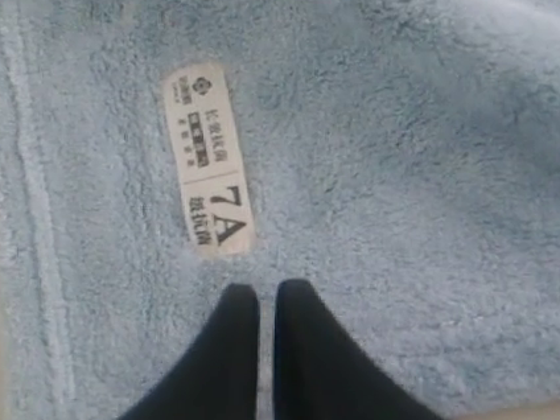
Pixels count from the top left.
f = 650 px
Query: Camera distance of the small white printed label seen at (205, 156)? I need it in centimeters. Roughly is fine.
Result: 19 centimeters
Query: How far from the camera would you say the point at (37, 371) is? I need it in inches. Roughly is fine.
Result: 8 inches
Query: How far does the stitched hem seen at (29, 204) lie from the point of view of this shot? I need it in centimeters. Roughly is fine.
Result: 20 centimeters
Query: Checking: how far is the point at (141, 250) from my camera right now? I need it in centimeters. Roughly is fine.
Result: 20 centimeters
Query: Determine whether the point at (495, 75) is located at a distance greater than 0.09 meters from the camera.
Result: Yes
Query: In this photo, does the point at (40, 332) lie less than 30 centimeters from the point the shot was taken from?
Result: Yes
